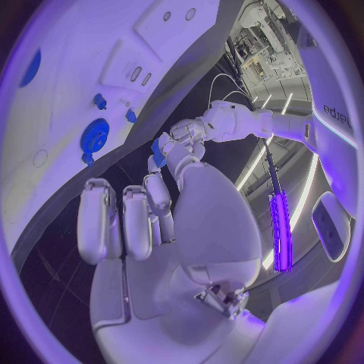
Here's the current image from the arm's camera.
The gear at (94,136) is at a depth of 0.133 m.
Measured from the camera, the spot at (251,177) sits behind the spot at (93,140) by 2.583 m.
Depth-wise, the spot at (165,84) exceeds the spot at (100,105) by 0.146 m.
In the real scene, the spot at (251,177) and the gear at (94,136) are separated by 3.542 m, point to point.
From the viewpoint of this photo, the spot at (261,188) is 2.301 m away.
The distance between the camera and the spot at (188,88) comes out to 0.464 m.
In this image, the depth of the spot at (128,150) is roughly 0.438 m.
